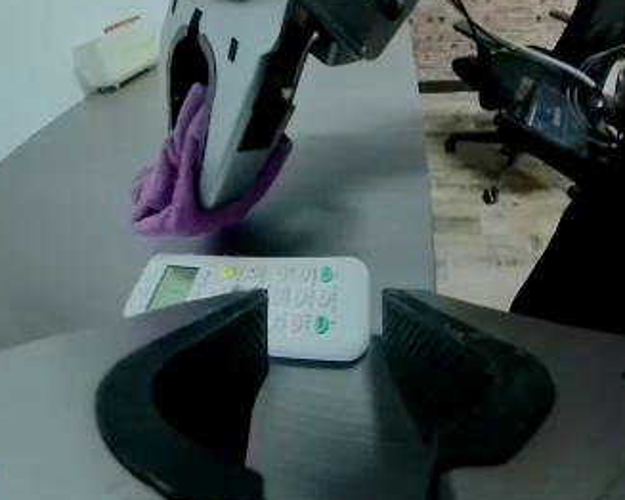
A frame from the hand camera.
### Farther one, the spot at pixel (119, 117) or the remote control at (320, 312)? Tell me briefly.
My answer is the spot at pixel (119, 117).

### Estimate the camera's range to the spot at pixel (362, 228). Tell me briefly.
Depth: 0.186 meters.

### Is distance camera to the spot at pixel (62, 161) smaller than 0.7 meters? (yes/no)
yes

### Is the spot at pixel (316, 144) out past 0.3 meters from the camera? (yes/no)
no

